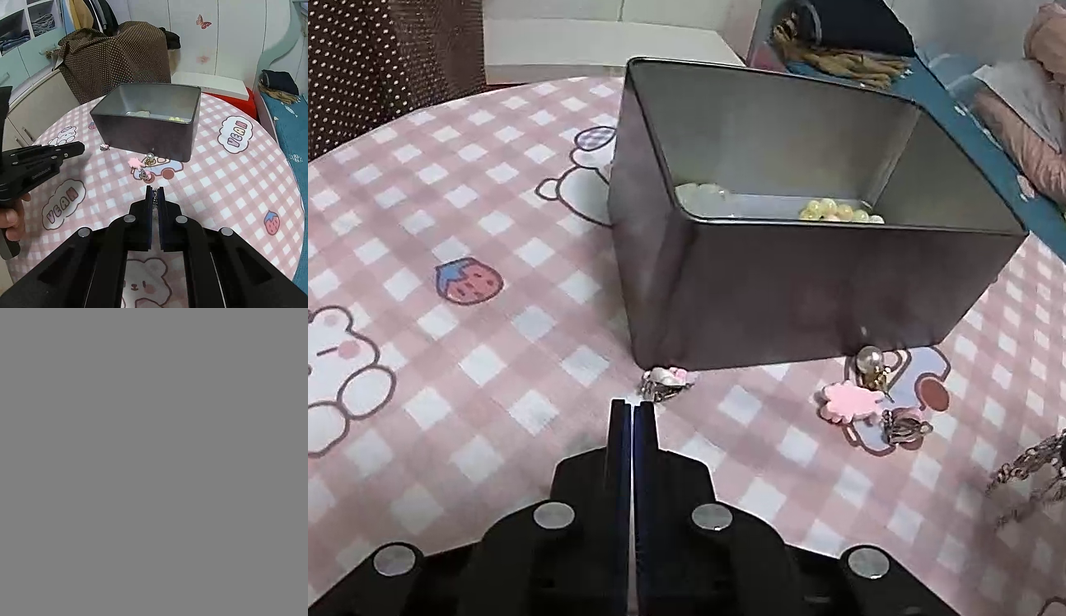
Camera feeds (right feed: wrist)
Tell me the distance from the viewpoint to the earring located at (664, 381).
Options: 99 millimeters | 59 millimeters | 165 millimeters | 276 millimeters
165 millimeters
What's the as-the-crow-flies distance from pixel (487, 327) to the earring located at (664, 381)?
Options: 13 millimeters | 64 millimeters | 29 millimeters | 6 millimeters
64 millimeters
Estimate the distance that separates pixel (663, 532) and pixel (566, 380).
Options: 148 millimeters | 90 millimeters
90 millimeters
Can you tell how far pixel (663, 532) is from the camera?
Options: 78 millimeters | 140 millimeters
78 millimeters
